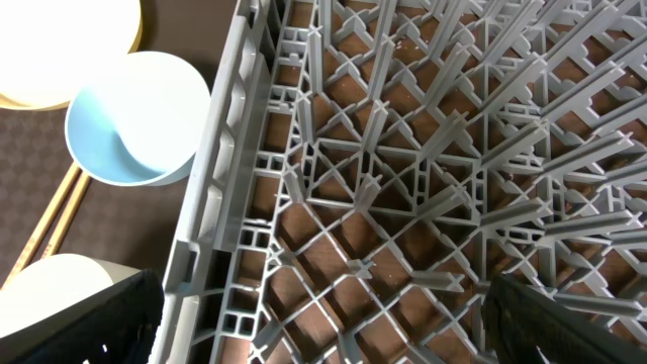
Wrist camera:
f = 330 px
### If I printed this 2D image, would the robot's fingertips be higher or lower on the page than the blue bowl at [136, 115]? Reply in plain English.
The robot's fingertips are lower in the 2D image.

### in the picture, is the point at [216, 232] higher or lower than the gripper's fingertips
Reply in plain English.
In the picture, the point at [216, 232] appears higher than the gripper's fingertips.

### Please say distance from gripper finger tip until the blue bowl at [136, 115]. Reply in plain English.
Measured at the fingertips, my distance to the blue bowl at [136, 115] is 28.6 centimeters.

